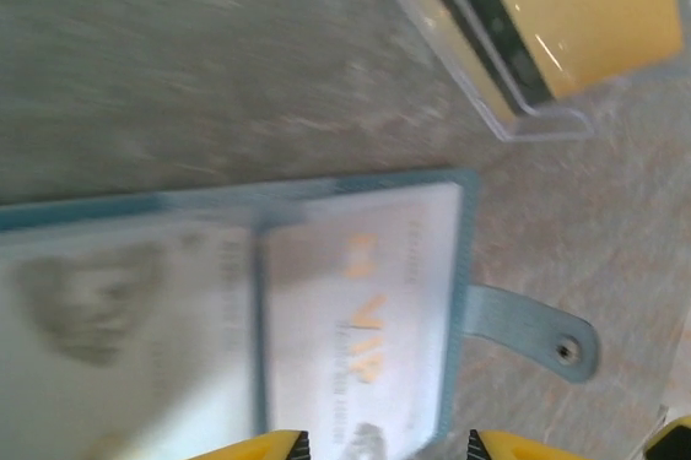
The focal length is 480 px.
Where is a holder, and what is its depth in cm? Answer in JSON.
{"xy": [241, 206], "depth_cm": 10.1}
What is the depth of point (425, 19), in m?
0.131
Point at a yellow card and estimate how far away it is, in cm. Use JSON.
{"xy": [595, 21], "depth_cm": 13.0}
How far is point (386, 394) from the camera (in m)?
0.151
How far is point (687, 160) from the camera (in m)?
0.359
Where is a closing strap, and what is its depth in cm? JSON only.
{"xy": [535, 334], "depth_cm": 16.3}
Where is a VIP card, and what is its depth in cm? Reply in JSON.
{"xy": [363, 346], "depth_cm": 13.7}
